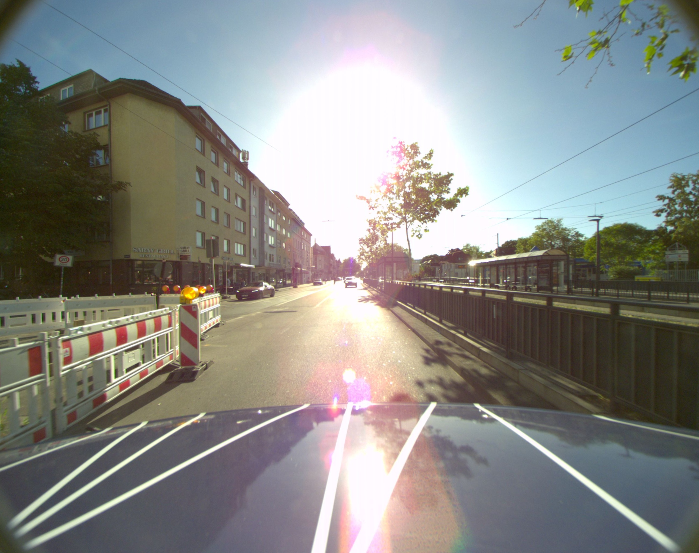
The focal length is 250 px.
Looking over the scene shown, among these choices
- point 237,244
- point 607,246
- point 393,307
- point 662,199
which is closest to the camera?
point 393,307

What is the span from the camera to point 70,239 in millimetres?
14464

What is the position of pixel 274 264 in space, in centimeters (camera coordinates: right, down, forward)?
(-1085, -172, 3568)

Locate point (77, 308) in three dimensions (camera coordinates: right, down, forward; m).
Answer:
(-8.39, 1.00, 7.63)

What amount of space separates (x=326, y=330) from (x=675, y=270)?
49518 millimetres

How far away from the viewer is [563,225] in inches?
2681

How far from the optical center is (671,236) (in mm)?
30289

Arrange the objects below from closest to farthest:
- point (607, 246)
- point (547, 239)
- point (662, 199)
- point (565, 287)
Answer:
point (565, 287) → point (662, 199) → point (607, 246) → point (547, 239)

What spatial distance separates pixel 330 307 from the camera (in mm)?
13670

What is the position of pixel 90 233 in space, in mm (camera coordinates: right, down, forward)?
(-19320, -3171, 18536)

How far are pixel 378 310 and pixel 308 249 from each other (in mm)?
58892

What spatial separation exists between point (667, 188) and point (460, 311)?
50.2 m

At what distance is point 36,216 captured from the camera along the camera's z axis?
44.6 feet

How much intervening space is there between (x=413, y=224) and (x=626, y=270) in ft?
128

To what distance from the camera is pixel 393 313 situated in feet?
34.2

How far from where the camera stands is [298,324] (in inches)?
349

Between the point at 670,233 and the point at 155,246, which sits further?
the point at 670,233

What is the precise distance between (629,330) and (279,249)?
41475mm

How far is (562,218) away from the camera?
223 ft

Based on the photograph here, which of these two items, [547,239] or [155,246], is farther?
[547,239]

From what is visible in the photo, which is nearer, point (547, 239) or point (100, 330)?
point (100, 330)

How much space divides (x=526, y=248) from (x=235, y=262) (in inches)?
2995

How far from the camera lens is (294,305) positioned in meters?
15.1
